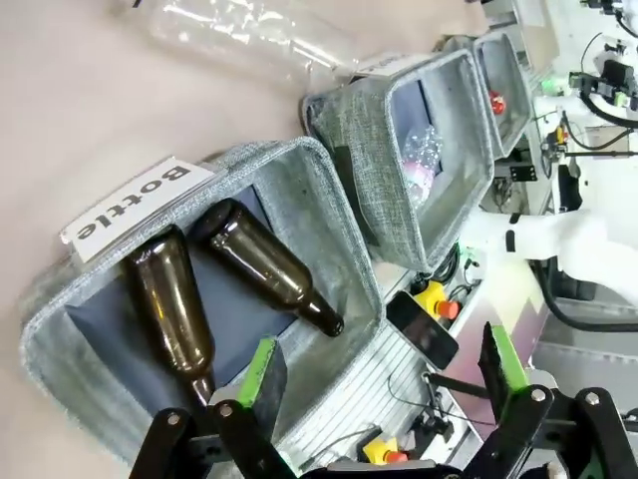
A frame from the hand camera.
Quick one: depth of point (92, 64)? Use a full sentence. Point (92, 64) is at a depth of 23.1 cm.
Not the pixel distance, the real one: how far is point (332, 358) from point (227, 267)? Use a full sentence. Point (332, 358) and point (227, 267) are 14.9 cm apart.
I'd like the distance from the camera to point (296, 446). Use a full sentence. The distance from the camera to point (296, 446) comes out to 58.8 cm.
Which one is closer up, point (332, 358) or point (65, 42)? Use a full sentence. Depth-wise, of point (332, 358) and point (65, 42), the nearer is point (65, 42).
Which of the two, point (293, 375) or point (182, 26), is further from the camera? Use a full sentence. Of point (293, 375) and point (182, 26), the one sitting further away is point (293, 375).
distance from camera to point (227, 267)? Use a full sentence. Point (227, 267) appears at a camera distance of 30.7 cm.
